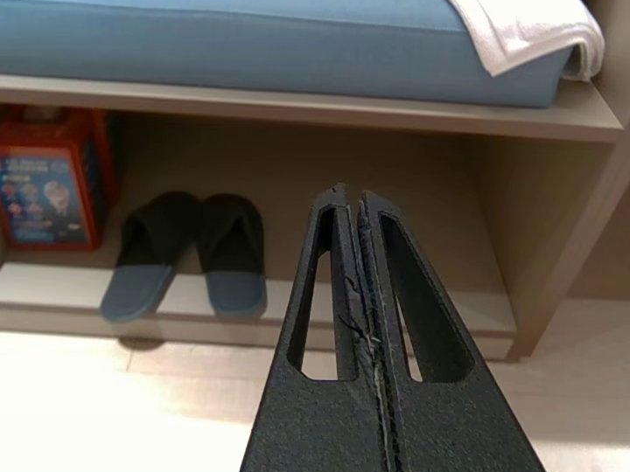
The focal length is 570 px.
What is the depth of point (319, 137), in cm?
111.5
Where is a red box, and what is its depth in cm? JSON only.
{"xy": [38, 156], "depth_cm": 77.0}
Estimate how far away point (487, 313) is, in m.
0.839
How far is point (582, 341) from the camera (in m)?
0.904
